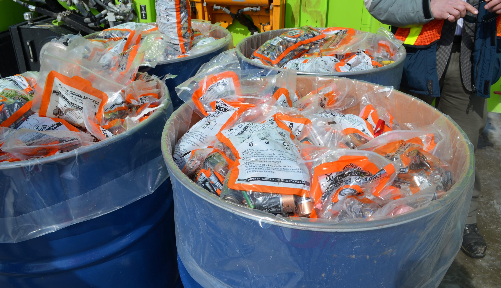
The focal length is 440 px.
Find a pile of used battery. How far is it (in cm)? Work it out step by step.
Location: (306, 145)
Endpoints: (192, 122), (451, 177)
Size in the image = √((451 - 192)² + (177 - 122)²) = 265 px
Actual size ≈ 56.5 cm
Distance from the camera = focal length × actual size / size in the image = 440 × 56.5 / 265 = 93.8 cm
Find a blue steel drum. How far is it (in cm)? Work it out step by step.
Location: (367, 75)
Endpoints: (235, 46), (400, 75)
Size in the image = √((400 - 235)² + (75 - 46)²) = 168 px
Actual size ≈ 50.4 cm
Distance from the camera = focal length × actual size / size in the image = 440 × 50.4 / 168 = 132.0 cm
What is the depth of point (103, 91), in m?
1.176
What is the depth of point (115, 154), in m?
0.967
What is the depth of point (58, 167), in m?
0.900
